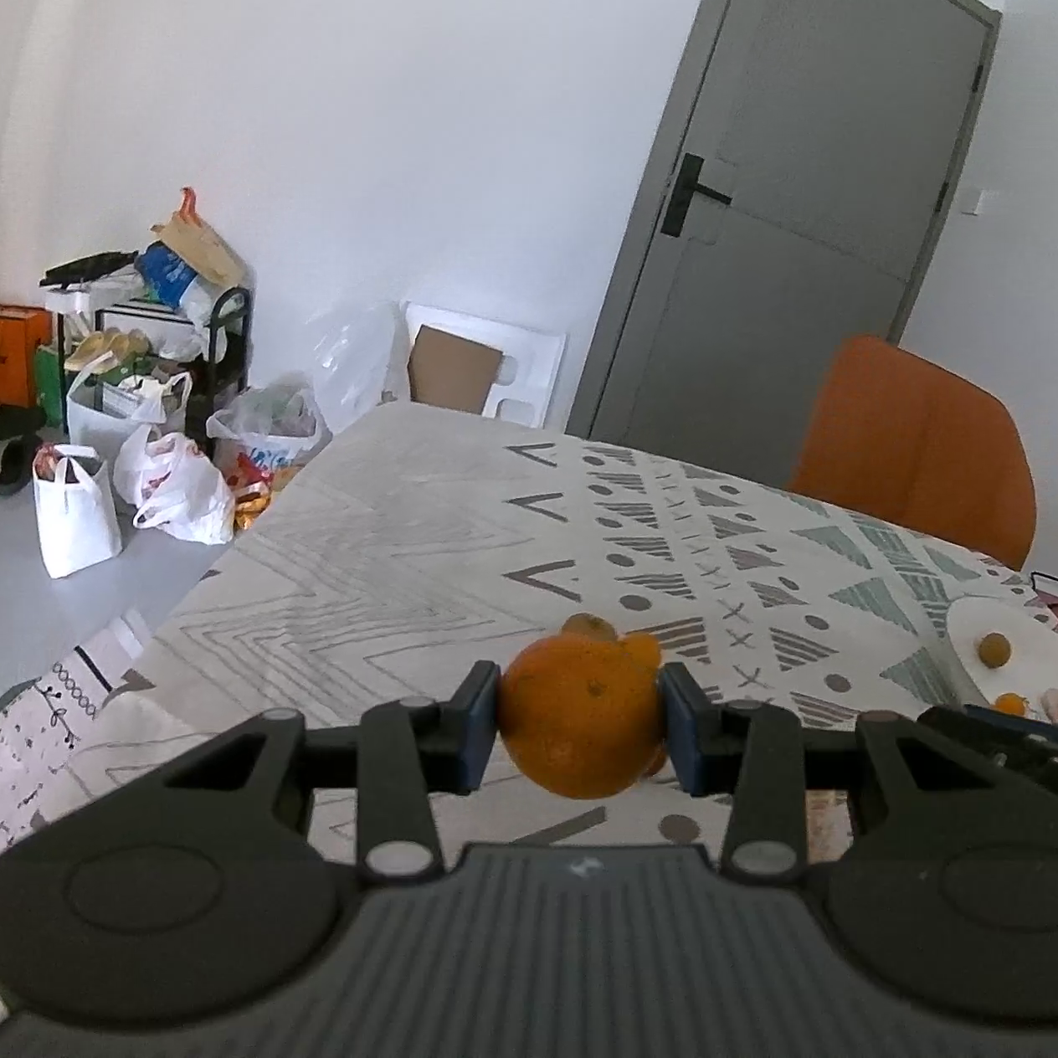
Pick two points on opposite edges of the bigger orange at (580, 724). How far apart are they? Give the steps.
True span ≈ 3.8 cm
Edges: (580, 634), (580, 798)
Span in pixels = 798 - 634 = 164 px
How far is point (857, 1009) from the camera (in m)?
0.04
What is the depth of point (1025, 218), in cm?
113.9
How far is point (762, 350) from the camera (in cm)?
170.7
